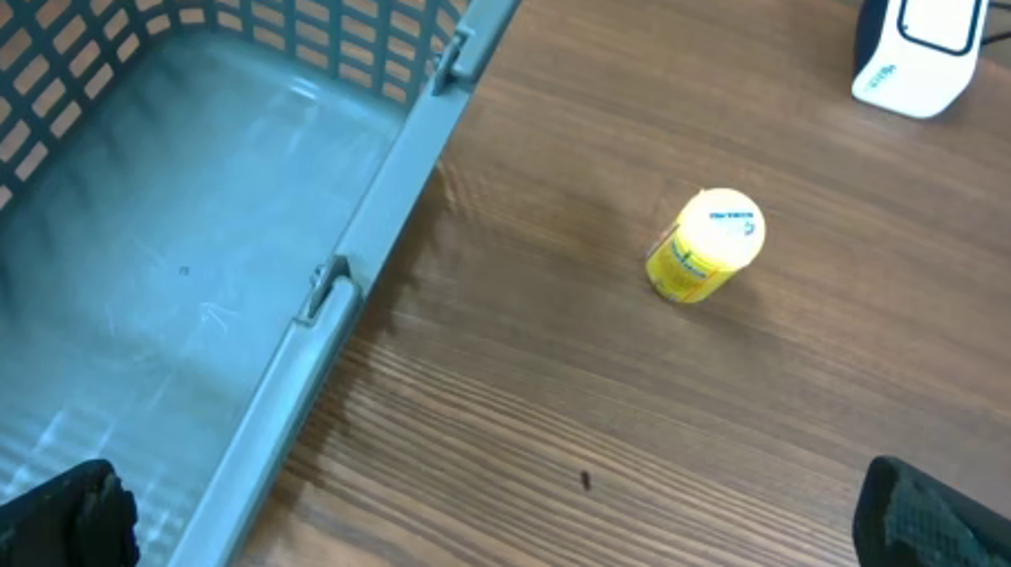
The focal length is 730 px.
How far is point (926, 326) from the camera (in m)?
0.586
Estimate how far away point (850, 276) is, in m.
0.594
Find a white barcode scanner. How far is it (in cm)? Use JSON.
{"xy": [924, 7], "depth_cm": 63.7}
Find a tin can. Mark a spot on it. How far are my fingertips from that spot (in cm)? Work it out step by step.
Where the fingertips would meet: pixel (487, 498), depth ~ 9.5 cm
Tin can: pixel (713, 238), depth ~ 48.3 cm
Ahead = object depth - fingertip depth = 48.3 - 9.5 = 38.8 cm
Right of the fingertips ~ 14.6 cm
Down from the fingertips ~ -3.5 cm
Distance = sqrt(ahead**2 + right**2 + down**2) = sqrt(38.8**2 + 14.6**2 + (-3.5)**2) = 41.6 cm
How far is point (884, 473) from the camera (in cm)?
9.0
